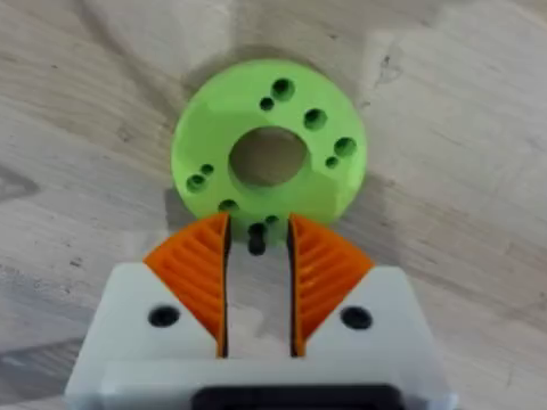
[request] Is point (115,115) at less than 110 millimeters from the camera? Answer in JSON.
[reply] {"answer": false}
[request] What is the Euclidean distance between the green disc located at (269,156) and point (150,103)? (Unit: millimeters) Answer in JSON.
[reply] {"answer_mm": 62}
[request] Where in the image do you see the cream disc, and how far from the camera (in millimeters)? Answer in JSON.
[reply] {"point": null, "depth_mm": null}
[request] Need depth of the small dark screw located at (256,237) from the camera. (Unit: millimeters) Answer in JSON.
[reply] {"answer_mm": 212}
